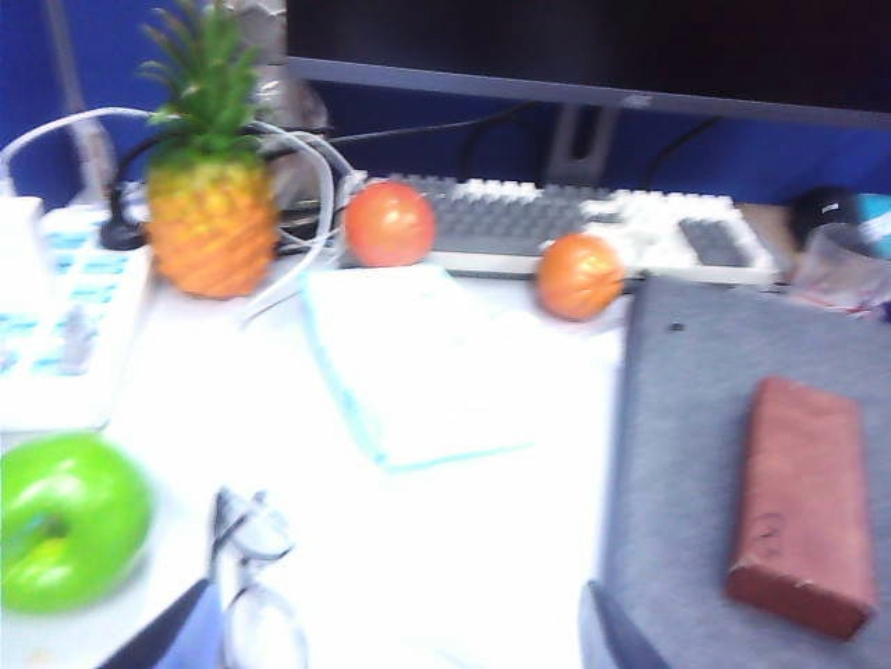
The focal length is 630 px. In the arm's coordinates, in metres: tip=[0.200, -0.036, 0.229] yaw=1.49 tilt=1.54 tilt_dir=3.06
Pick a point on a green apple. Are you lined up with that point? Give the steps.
Green apple: pixel (63, 516)
Spot straight below the gripper: below the image
Error right in the image ≈ -0.158 m
Error up in the image ≈ 0.137 m
Image right, in the arm's axes = (cos(yaw), sin(yaw)) = (cos(1.49), sin(1.49)) = (0.081, 0.997)
Image up, in the arm's axes = (-sin(yaw), cos(yaw)) = (-0.997, 0.081)
Move = error right × image right + error up × image up = -0.158 × (0.081, 0.997) + 0.137 × (-0.997, 0.081) = (-0.149, -0.146) m
New position = tip + move = (0.200, -0.036) + (-0.149, -0.146) = (0.051, -0.182) m
Length of the move = √((-0.149)² + (-0.146)²) = 0.209 m
Lined up (within 0.02 m)? 0.209 ≥ 0.02, so no
